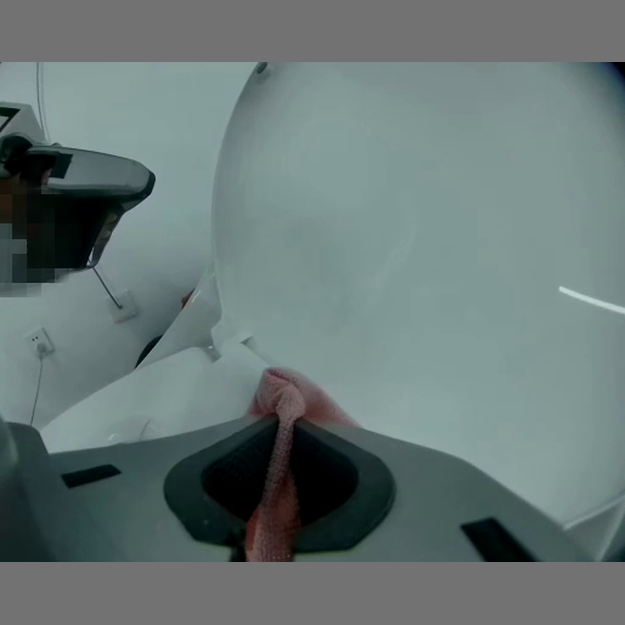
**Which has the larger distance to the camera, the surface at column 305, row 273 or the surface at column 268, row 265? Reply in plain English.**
When the surface at column 305, row 273 and the surface at column 268, row 265 are compared by camera distance, the farther is the surface at column 268, row 265.

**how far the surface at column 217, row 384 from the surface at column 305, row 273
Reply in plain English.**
Going straight from the surface at column 217, row 384 to the surface at column 305, row 273 covers 12.2 cm.

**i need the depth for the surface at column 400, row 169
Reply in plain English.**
From the look of it, the surface at column 400, row 169 is 8.3 cm from the camera.

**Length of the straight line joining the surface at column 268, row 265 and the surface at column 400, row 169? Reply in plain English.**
The real-world distance between the surface at column 268, row 265 and the surface at column 400, row 169 is approximately 11.4 cm.

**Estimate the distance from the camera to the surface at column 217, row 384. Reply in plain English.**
The surface at column 217, row 384 is at a depth of 14.3 cm.

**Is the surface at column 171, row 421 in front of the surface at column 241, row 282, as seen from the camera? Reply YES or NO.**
YES

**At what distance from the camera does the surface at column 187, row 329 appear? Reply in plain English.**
Along the camera's viewing axis, the surface at column 187, row 329 is 19.4 cm out.

